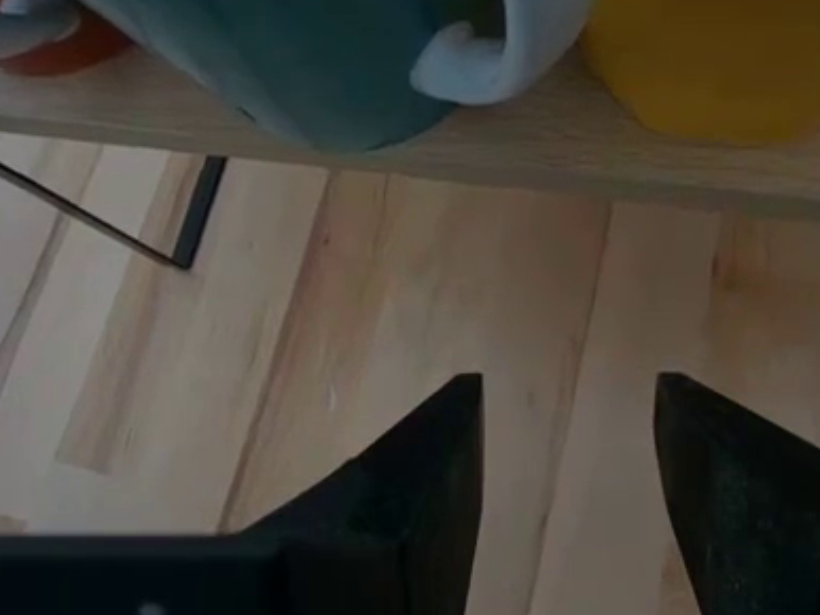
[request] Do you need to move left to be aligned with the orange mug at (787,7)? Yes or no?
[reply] No
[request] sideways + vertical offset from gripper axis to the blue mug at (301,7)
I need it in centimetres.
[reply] Left: 4.4 centimetres; up: 6.0 centimetres
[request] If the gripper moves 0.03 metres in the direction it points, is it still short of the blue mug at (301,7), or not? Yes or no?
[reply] No
